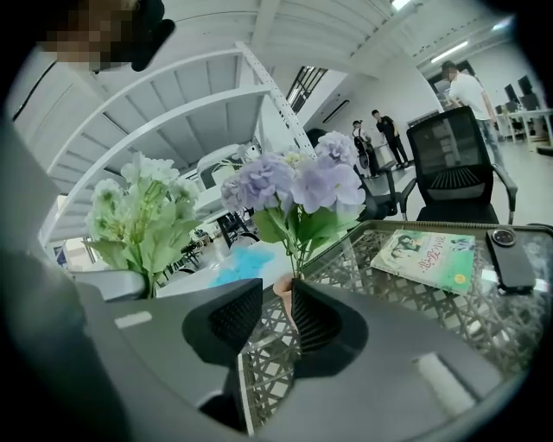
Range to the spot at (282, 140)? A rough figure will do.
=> 73 centimeters
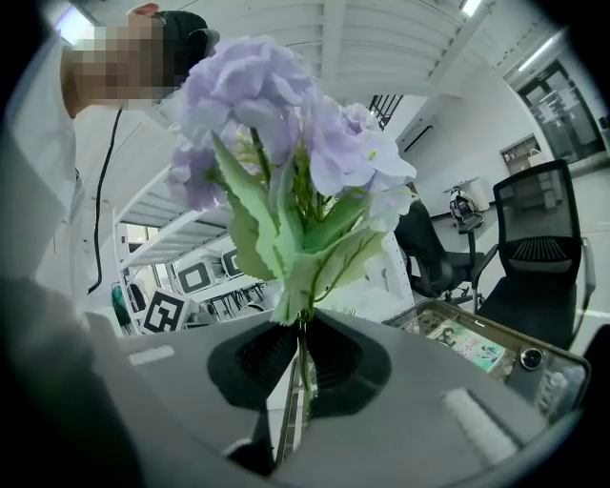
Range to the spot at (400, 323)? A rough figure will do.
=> 37 centimeters
